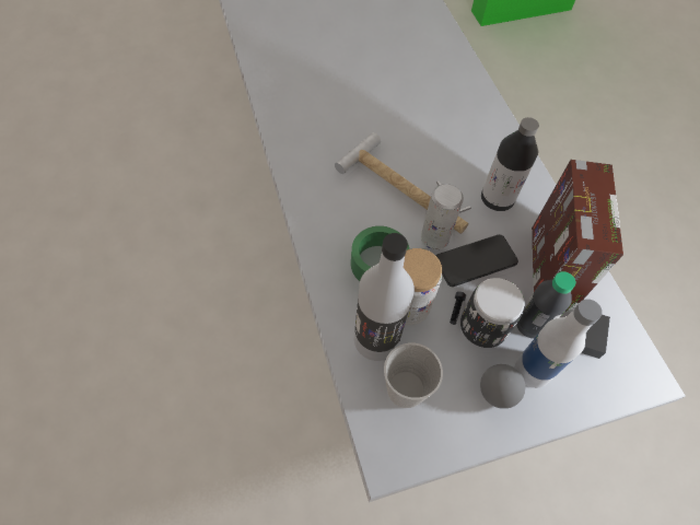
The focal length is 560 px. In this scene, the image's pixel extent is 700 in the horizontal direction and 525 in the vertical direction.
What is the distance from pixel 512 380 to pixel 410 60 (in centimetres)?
78.6

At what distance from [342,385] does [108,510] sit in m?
0.82

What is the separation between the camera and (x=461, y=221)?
3.362 ft

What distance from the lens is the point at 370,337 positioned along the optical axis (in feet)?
2.74

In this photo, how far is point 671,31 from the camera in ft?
7.58

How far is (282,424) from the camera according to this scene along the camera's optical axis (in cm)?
144.7

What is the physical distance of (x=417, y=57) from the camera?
1.28 metres

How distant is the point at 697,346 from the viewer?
1598mm

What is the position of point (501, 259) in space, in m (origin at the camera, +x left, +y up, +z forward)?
(-0.274, 0.005, 1.006)

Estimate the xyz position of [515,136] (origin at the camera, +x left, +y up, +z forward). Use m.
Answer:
(-0.279, 0.213, 0.937)

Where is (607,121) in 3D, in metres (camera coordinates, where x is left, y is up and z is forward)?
(-0.942, 0.514, 2.035)

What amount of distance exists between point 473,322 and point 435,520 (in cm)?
70.4

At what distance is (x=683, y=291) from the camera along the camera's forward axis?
1.69 meters

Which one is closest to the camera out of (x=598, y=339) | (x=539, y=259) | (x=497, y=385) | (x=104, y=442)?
(x=497, y=385)

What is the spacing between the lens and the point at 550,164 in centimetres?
192.4

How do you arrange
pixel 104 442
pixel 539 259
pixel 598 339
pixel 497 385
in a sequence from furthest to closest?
pixel 104 442 > pixel 539 259 > pixel 598 339 > pixel 497 385

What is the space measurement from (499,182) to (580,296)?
9.72 inches

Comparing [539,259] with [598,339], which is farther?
[539,259]

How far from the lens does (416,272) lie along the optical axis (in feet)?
2.76

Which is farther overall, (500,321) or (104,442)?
(104,442)

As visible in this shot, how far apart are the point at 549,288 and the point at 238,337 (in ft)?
3.17

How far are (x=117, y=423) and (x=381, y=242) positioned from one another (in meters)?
0.90
